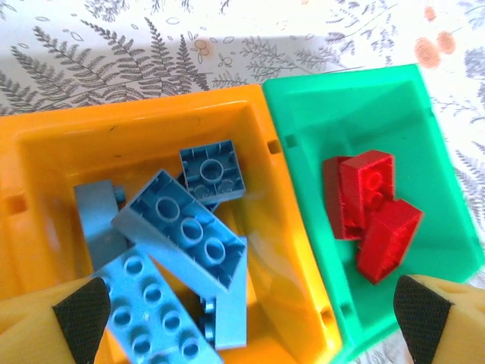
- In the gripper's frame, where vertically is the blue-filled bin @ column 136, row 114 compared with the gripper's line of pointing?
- up: 42 mm
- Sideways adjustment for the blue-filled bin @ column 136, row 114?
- left: 50 mm
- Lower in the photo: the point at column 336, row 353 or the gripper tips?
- the point at column 336, row 353
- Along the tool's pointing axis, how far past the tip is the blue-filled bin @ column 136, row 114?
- 62 mm
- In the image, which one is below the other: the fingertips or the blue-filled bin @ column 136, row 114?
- the fingertips
